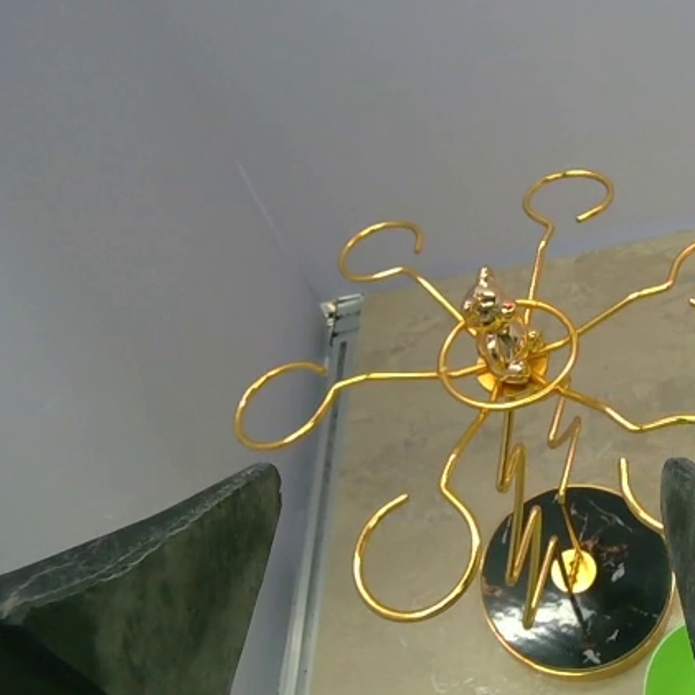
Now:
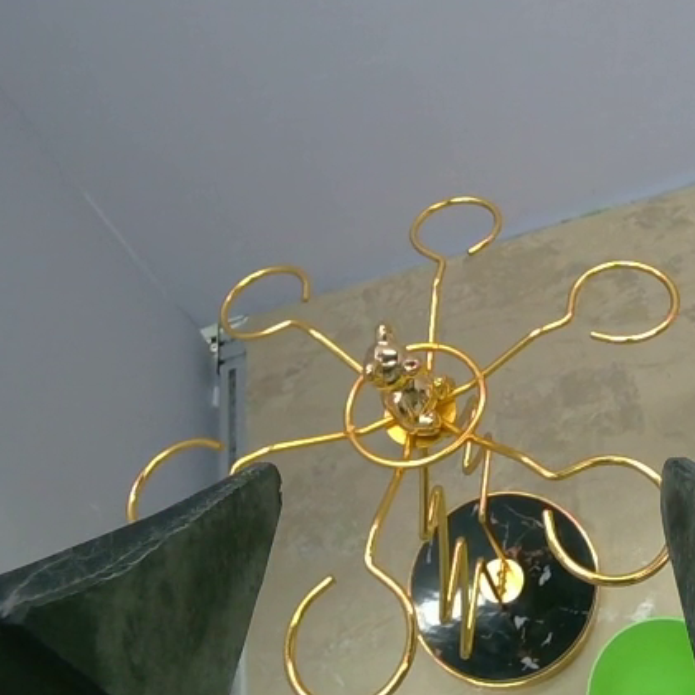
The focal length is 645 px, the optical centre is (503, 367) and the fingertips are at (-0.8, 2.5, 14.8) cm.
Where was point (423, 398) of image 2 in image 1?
[516, 347]
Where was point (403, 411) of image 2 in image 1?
[495, 356]
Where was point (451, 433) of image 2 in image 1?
[539, 384]
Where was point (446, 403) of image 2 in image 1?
[538, 357]
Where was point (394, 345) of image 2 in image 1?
[494, 288]
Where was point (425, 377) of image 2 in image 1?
[520, 326]
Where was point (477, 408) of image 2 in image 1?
[567, 364]
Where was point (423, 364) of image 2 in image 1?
[520, 314]
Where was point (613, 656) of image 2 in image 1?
[674, 658]
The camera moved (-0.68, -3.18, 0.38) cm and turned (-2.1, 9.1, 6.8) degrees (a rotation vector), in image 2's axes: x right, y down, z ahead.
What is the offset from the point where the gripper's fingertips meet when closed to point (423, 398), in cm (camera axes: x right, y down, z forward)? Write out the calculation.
Same point in image 1: (516, 347)
Lens distortion: small
Without the rotation = (516, 347) rotated by (2.1, -9.1, -6.8) degrees = (409, 328)
Shift in y = 328 - 398 = -70 px
Pixels from centre = 328 - 367 = -39 px
Depth = (focal length * move down - pixels from centre * move ahead) / shift = (645 * (-3.18) - (-39) * 0.38) / (-70) = (-2051.1 - (-14.82)) / (-70) = -2036.28 / (-70) = 29.1 cm
Right of the camera = (x - centre x) * depth / focal length = (423 - 503) * 29.1 / 645 = -3.6 cm
Down from the camera = (y - centre y) * depth / focal length = (398 - 367) * 29.1 / 645 = 1.4 cm
From the fingertips = (right, down, depth) - fingertips = (-3.6, 1.4, 29.1) - (-0.8, 2.5, 14.8) = (-2.8, -1.1, 14.3) cm
Would closing now pinch that exact spot? no
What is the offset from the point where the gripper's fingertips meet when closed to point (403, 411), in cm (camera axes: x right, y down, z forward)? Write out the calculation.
Same point in image 1: (495, 356)
Lens distortion: small
Without the rotation = (495, 356) rotated by (2.1, -9.1, -6.8) degrees = (389, 339)
Shift in y = 339 - 411 = -72 px
Pixels from centre = 339 - 367 = -28 px
Depth = (focal length * move down - pixels from centre * move ahead) / shift = (645 * (-3.18) - (-28) * 0.38) / (-72) = (-2051.1 - (-10.64)) / (-72) = -2040.46 / (-72) = 28.3 cm
Right of the camera = (x - centre x) * depth / focal length = (403 - 503) * 28.3 / 645 = -4.4 cm
Down from the camera = (y - centre y) * depth / focal length = (411 - 367) * 28.3 / 645 = 1.9 cm
From the fingertips = (right, down, depth) - fingertips = (-4.4, 1.9, 28.3) - (-0.8, 2.5, 14.8) = (-3.6, -0.6, 13.5) cm
Would closing now pinch that exact spot? no
